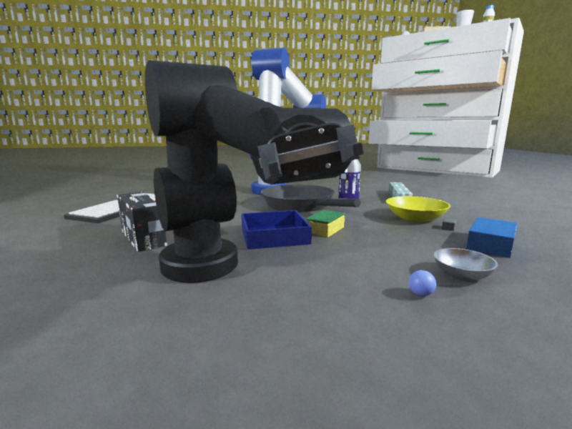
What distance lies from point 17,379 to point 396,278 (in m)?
0.54

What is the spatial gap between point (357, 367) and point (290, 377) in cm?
7.7

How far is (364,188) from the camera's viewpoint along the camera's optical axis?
134.8 cm

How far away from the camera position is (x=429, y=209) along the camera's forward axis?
96.3 centimetres

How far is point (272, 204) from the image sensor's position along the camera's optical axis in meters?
1.03

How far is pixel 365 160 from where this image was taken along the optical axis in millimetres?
2282

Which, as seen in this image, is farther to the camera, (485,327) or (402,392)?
(485,327)

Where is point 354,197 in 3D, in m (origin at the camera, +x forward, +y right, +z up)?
(1.068, 0.223, 0.054)

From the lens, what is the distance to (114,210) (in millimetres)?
968

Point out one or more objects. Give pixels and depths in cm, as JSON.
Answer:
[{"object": "box", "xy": [141, 221], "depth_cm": 69.3}, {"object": "block", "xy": [448, 224], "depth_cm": 82.8}, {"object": "bowl", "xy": [417, 205], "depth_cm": 98.6}]

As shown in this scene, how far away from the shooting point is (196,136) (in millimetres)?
515

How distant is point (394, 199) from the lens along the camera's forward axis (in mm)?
986

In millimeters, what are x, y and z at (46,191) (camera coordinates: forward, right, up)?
(1314, -950, 89)

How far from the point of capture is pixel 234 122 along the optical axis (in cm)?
47.8

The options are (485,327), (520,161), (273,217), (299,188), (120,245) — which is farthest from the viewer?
(520,161)

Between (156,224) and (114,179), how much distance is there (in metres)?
1.04

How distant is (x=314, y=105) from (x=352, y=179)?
1.328ft

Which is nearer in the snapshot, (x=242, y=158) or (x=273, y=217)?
(x=273, y=217)
